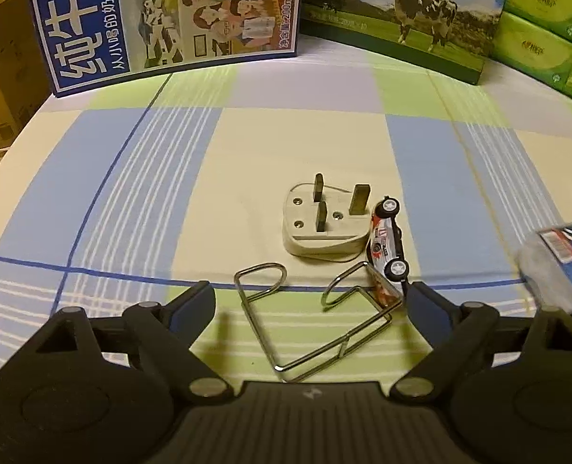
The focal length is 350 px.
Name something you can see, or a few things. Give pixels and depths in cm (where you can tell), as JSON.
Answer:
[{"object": "cloth-covered table", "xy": [132, 185], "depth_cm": 23.5}, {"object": "cream three-pin plug", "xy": [325, 227], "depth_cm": 19.3}, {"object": "toy car", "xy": [387, 246], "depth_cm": 17.4}, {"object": "bent wire clip", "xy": [309, 357]}]

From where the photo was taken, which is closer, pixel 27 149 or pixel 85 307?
pixel 85 307

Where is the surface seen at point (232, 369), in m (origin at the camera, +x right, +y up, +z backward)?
(-0.027, -0.068, -0.164)

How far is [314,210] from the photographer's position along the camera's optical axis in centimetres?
19.9

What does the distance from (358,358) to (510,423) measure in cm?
12.7

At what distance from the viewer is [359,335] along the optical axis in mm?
176

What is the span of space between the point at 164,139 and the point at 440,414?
0.885 feet

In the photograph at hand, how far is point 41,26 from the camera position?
0.772 feet

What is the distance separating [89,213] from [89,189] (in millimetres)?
25

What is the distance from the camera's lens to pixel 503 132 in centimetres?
29.4

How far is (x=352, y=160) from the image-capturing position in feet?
0.845

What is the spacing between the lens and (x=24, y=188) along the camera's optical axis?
0.229m

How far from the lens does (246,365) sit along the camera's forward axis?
16.5cm

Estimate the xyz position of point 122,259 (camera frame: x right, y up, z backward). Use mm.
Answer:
(-100, -18, -199)

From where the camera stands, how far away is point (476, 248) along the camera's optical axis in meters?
0.210

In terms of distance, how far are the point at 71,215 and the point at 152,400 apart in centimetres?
20.8

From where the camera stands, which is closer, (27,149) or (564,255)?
(564,255)

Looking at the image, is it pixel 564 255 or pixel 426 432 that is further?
pixel 564 255
